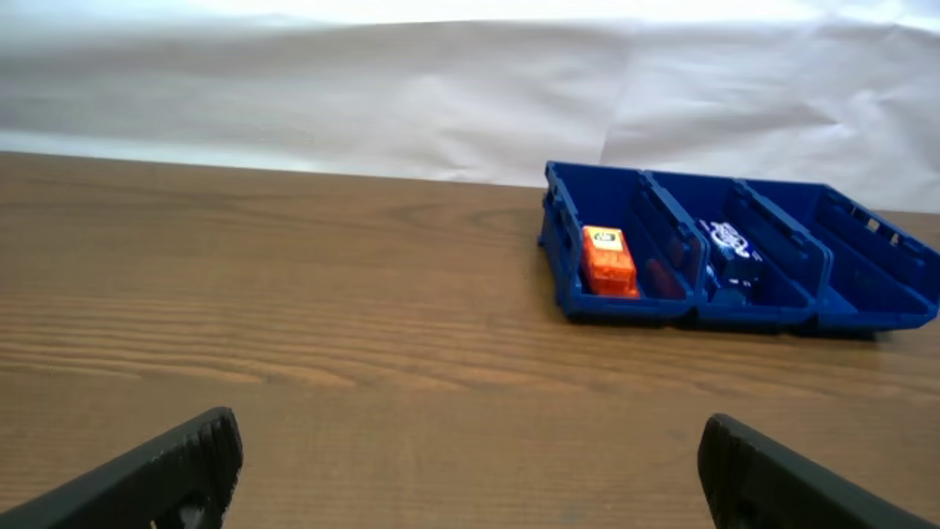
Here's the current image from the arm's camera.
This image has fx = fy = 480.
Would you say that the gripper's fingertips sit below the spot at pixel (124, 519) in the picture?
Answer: No.
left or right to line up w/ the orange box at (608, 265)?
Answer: Right.
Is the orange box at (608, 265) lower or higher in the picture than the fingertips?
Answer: Higher.
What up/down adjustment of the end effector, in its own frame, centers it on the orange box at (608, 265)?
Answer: 10.1 cm down.
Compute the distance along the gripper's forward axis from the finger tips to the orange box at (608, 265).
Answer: 28.8 cm.
